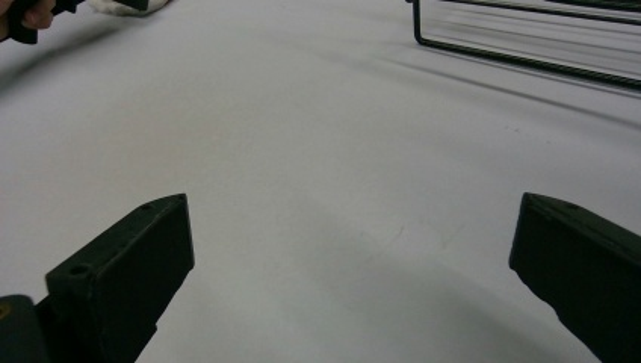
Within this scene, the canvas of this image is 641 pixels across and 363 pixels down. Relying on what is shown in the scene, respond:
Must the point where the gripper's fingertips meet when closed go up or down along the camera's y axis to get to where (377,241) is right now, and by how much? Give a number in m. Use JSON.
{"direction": "down", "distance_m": 0.020}

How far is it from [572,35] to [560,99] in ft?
0.199

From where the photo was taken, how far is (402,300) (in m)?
0.127

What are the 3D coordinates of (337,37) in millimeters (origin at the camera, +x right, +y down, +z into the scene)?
(14, -115, 262)

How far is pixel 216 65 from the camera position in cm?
27.8

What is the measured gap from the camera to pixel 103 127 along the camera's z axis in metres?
0.259

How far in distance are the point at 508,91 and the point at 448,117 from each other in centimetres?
3.8

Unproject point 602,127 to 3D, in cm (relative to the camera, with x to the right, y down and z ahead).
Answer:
(13.4, -2.5, 15.4)

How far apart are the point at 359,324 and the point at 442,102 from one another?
0.131 metres

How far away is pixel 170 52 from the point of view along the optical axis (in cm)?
31.7

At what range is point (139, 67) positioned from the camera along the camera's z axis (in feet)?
1.025

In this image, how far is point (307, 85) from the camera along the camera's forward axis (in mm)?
230

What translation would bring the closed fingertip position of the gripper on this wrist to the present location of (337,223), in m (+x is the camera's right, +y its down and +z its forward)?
(0.000, 0.013, 0.043)

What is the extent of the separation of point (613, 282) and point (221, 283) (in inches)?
5.36

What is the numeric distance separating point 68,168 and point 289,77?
0.565ft

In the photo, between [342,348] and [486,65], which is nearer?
[342,348]

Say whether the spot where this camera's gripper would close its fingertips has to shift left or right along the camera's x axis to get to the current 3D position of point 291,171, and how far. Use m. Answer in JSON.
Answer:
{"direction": "left", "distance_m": 0.025}

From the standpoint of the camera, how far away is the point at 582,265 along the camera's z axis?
0.223 ft

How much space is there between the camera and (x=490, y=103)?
0.591 feet

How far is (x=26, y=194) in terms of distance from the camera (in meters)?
0.228

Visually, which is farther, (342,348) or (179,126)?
(179,126)

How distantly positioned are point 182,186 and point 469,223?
0.516 ft

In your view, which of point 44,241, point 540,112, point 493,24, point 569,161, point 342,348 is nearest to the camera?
point 342,348

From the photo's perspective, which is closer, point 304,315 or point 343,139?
point 304,315

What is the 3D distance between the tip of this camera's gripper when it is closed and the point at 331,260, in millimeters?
43

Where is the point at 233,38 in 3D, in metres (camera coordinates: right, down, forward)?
(-0.080, -0.132, 0.304)

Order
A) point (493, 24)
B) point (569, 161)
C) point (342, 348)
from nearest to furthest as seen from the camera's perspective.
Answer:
point (342, 348)
point (569, 161)
point (493, 24)
